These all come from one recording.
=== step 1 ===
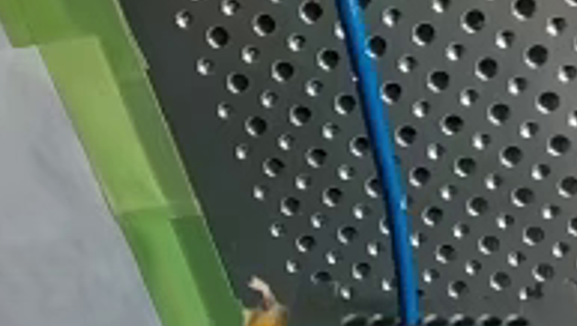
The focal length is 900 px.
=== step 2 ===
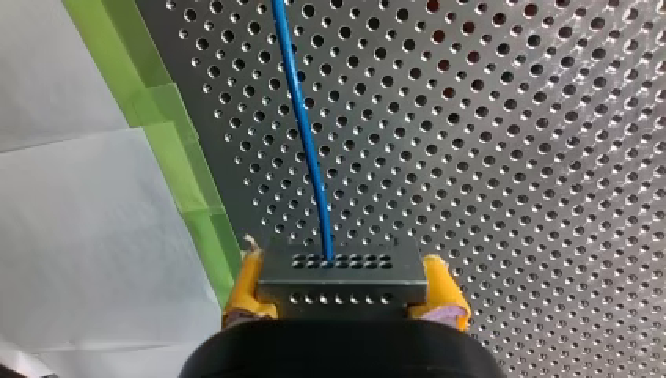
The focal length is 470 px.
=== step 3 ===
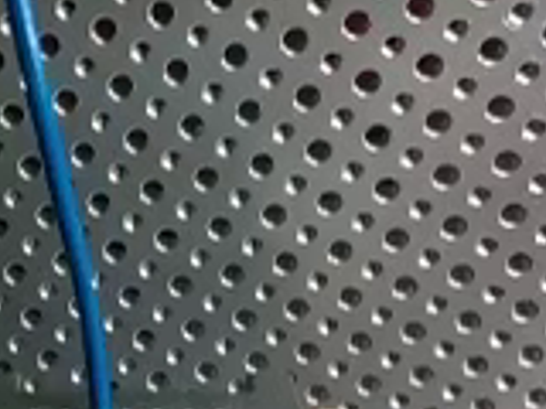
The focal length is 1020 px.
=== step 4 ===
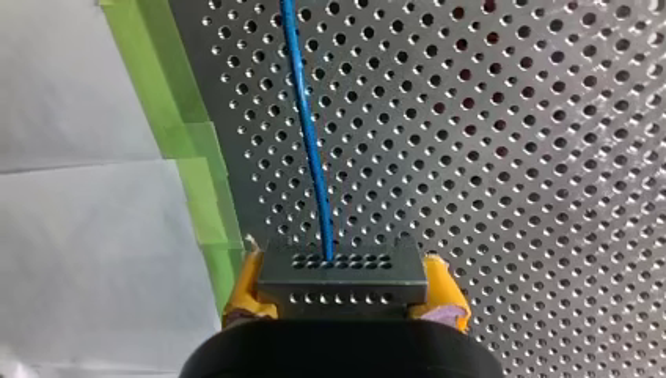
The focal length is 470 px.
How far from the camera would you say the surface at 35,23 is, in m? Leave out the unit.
0.358
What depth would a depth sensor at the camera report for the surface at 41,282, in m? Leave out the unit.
0.492
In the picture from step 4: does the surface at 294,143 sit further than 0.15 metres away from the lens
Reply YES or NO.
YES
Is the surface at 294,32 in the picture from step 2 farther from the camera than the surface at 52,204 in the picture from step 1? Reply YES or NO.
NO
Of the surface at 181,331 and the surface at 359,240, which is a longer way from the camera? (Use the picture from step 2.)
surface at 181,331
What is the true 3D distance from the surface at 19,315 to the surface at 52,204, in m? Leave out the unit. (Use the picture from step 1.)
0.078
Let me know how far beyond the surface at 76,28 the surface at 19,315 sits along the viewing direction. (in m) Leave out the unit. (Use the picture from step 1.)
0.093
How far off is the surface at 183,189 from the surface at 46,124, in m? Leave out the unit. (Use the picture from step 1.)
0.064
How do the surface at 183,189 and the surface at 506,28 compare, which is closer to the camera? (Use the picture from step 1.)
surface at 506,28
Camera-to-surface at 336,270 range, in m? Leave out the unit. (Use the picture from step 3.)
0.388
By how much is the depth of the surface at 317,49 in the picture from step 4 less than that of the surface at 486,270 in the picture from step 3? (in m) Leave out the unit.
0.055
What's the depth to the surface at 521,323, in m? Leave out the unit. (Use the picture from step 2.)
0.444
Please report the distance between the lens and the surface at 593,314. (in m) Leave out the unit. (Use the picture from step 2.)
0.432
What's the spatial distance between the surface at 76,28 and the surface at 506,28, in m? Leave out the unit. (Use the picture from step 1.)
0.173
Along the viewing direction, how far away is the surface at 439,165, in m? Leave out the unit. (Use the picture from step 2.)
0.371
